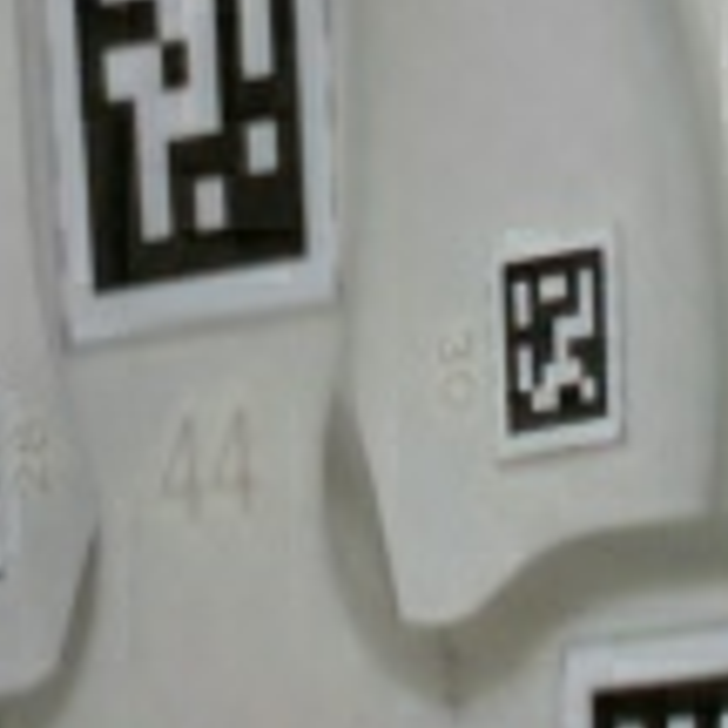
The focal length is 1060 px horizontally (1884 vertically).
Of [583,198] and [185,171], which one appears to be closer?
[185,171]

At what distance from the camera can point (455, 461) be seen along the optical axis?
0.22 meters

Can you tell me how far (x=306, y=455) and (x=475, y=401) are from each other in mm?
121

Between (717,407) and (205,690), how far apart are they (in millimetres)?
145

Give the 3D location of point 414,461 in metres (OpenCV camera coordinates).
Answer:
(0.010, 0.011, 0.217)

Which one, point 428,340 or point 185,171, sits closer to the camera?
point 185,171

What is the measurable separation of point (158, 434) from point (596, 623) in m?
0.04

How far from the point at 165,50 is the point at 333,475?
28mm

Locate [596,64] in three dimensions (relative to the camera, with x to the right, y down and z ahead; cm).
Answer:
(4.5, -3.3, 20.9)

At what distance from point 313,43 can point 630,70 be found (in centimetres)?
12.8

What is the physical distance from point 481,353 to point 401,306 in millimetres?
17

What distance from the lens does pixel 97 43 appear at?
9.3 centimetres

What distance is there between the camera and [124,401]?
96mm

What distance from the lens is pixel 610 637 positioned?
0.10 m

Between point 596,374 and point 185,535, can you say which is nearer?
point 185,535

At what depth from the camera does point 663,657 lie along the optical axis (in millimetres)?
106

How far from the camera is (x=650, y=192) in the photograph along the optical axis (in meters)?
0.21

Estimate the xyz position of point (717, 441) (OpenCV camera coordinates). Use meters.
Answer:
(0.070, 0.008, 0.218)

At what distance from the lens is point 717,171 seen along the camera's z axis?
8.12 inches

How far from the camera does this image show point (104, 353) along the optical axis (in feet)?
0.31

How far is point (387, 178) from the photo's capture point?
0.686 ft
